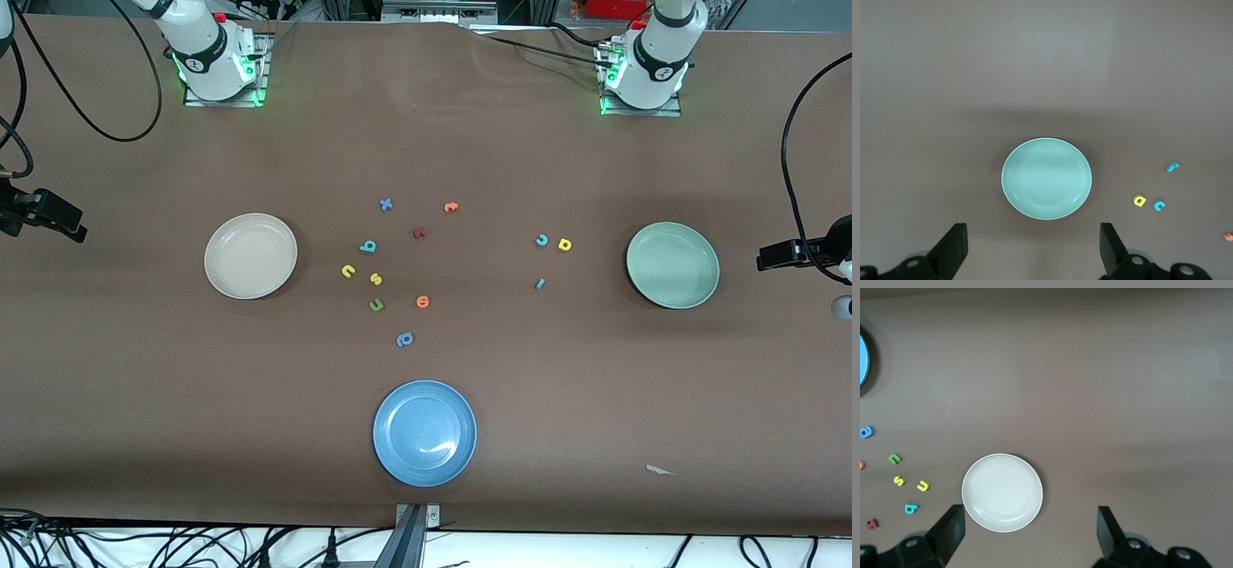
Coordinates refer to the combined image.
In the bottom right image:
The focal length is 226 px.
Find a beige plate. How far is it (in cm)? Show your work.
Pixel: (1002, 492)
Endpoints: (961, 493), (1043, 493)
Span in the image = 1043 - 961 = 82 px
Real span: about 20.0 cm
Distance from the camera = focal length * real span / span in the image = 226 * 20.0 / 82 = 55.1 cm
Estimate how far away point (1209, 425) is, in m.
0.536
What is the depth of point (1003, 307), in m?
0.525
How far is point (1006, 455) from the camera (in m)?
0.536
